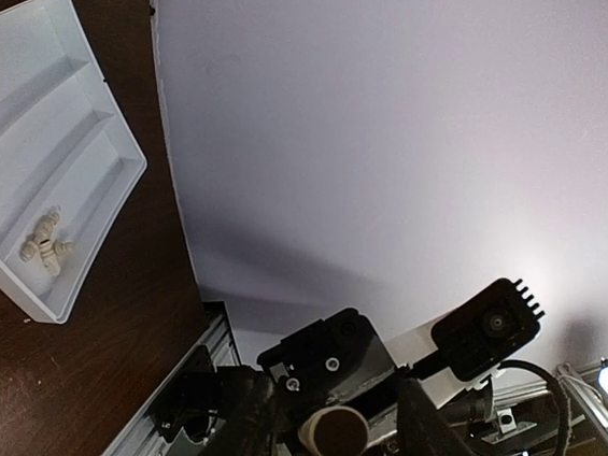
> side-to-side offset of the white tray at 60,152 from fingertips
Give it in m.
0.324 to the left
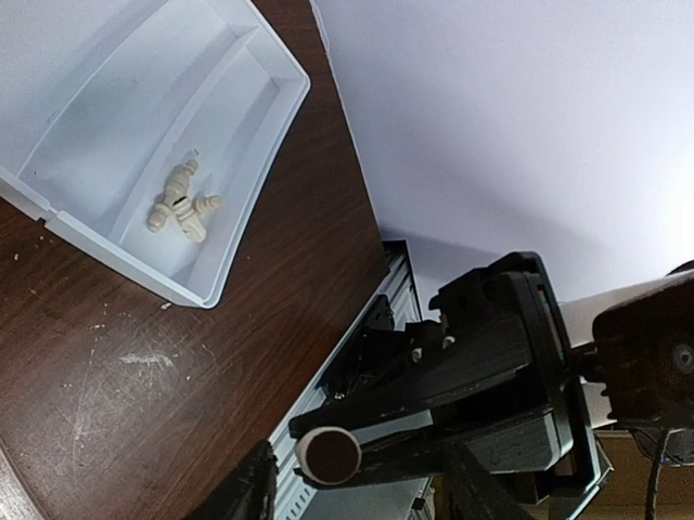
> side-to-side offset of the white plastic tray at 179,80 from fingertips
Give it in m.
0.156 to the left
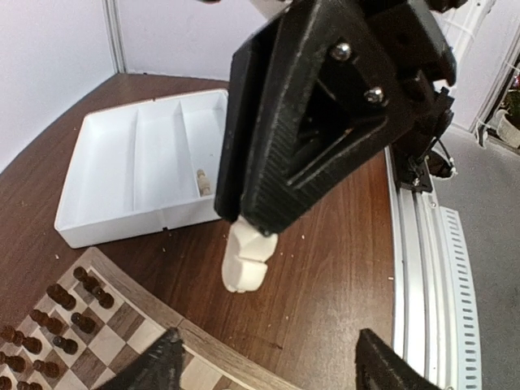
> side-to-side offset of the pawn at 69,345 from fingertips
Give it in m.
0.184 to the left
